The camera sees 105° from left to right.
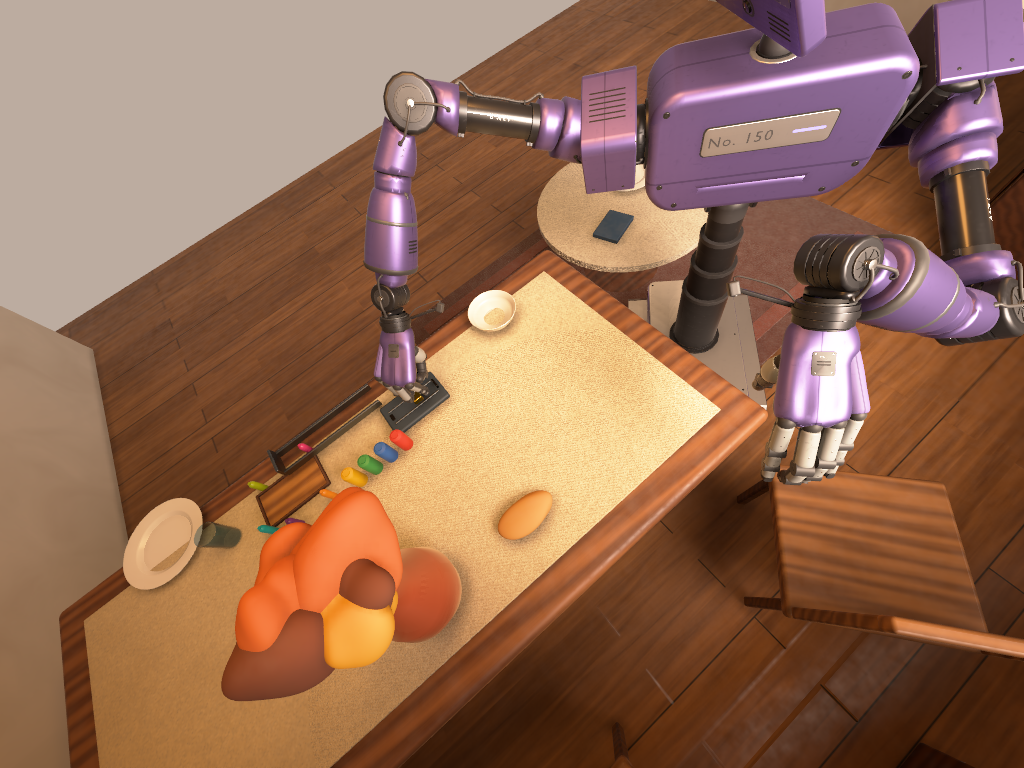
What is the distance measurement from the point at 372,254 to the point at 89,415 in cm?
289.4

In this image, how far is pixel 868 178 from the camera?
7.714 feet

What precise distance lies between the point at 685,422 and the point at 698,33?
4.035m

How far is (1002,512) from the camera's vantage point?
150.8 cm

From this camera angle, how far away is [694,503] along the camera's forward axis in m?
1.728

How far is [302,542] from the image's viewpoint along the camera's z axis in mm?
614

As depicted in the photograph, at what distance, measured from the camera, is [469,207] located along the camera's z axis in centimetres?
293.5

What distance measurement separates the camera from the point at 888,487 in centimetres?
123.2

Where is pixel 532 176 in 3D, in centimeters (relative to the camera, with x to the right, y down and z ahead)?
(15.4, -156.2, 295.8)

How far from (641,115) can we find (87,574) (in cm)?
298.3

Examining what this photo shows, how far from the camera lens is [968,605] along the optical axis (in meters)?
1.072

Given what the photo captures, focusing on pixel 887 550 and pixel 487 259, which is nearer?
pixel 887 550

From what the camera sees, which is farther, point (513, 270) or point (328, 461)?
point (513, 270)

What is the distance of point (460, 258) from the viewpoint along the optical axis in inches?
106.54

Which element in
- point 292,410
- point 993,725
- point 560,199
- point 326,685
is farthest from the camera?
point 292,410

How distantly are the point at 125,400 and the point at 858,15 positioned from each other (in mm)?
3960

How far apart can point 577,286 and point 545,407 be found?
50.4 centimetres

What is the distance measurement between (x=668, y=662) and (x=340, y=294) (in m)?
2.783

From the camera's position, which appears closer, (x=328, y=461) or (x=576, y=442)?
(x=576, y=442)

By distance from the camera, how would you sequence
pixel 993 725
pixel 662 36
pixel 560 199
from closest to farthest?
pixel 993 725
pixel 560 199
pixel 662 36

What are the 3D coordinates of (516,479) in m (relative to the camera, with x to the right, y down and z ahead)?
(0.013, 0.284, 1.167)

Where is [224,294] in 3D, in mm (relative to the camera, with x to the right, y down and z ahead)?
(-2210, -688, 3021)

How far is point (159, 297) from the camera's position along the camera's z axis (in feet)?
10.375
